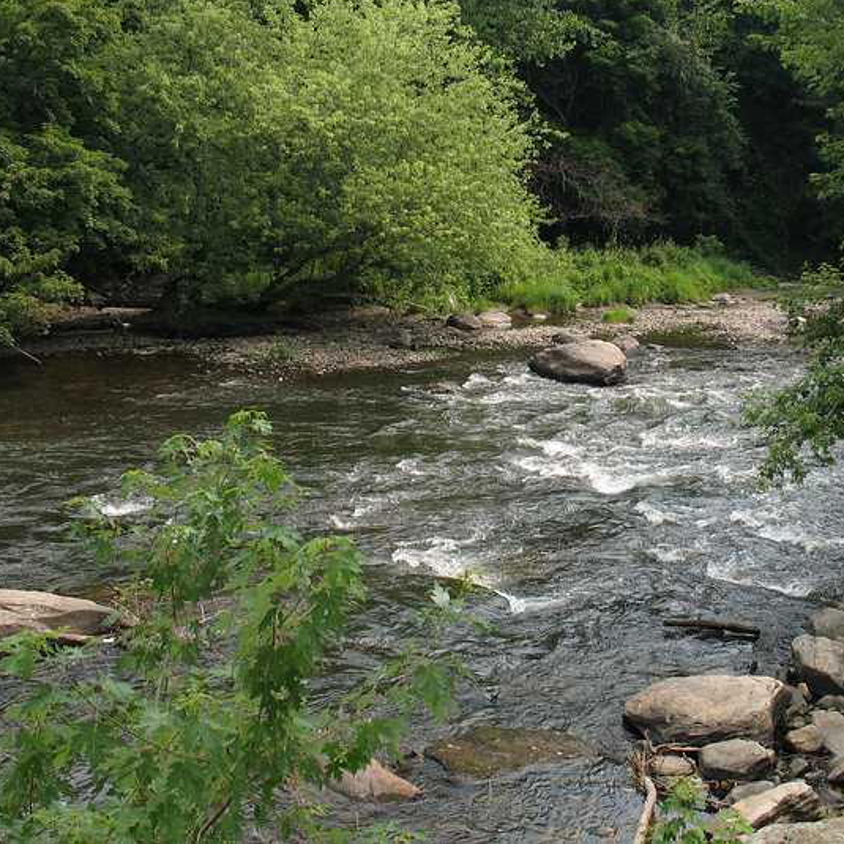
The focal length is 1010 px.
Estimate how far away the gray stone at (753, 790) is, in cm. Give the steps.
Opposite edges: (725, 801), (775, 782)
True span ≈ 34.0 cm
Span in the image = √((775 − 725)² + (801 − 782)²) = 53 px
Distance from the camera = focal length × true span / span in the image = 1010 × 34.0 / 53 = 647.9 cm
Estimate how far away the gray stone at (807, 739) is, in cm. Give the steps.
Opposite edges: (784, 739), (824, 739)
True span ≈ 27.5 cm
Span in the image = 824 − 784 = 40 px
Distance from the camera = focal length × true span / span in the image = 1010 × 27.5 / 40 = 694.4 cm
